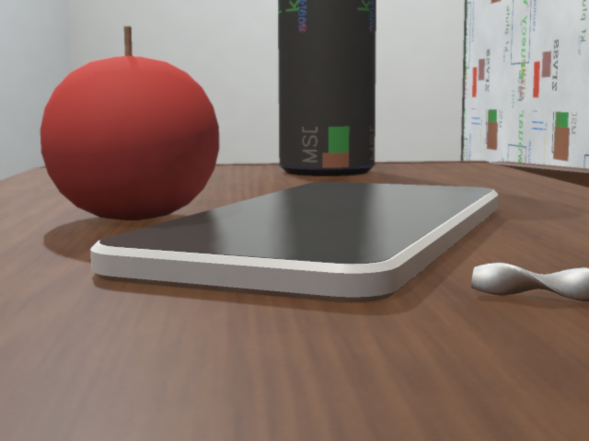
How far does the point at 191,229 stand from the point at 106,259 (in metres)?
0.031

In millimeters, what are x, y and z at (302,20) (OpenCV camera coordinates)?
(4, -103, 429)

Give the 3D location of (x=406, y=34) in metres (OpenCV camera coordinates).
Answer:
(0.432, -0.719, 3.214)

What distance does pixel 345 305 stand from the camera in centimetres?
17.0

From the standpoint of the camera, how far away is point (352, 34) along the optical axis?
0.430 m

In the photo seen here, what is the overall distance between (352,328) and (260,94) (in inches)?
135.07

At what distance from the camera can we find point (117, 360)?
13.5 cm

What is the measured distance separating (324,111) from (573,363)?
0.311 m

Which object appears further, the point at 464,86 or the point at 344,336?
the point at 464,86

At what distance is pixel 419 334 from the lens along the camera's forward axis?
14.9 centimetres

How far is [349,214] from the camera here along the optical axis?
242 mm

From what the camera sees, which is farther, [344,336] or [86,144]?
[86,144]

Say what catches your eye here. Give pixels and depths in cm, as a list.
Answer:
- phone (302,242): 19.7 cm

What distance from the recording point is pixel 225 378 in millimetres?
126

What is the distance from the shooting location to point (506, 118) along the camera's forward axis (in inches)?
30.84

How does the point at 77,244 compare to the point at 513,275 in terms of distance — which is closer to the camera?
the point at 513,275

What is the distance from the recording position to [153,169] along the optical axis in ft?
0.862

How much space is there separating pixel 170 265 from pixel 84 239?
7.5 cm
